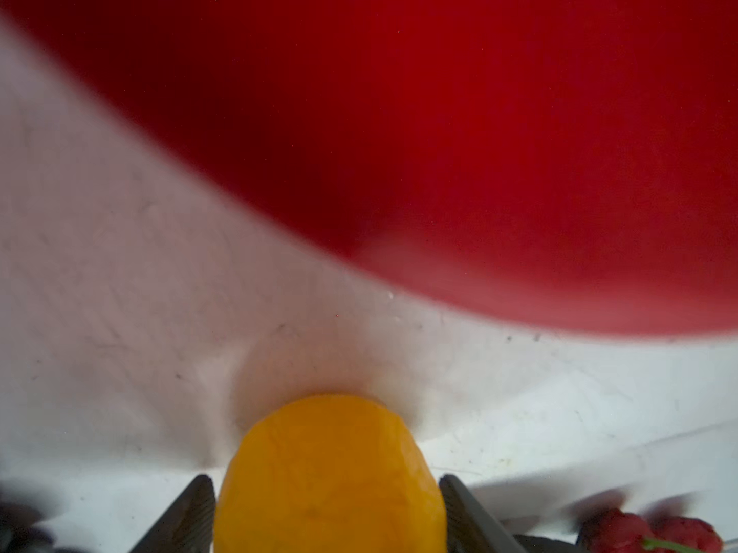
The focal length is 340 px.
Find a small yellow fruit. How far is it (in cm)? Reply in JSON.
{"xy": [330, 508], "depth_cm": 6.7}
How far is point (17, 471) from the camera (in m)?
0.10
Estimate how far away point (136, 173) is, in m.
0.06
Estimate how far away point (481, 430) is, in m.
0.11
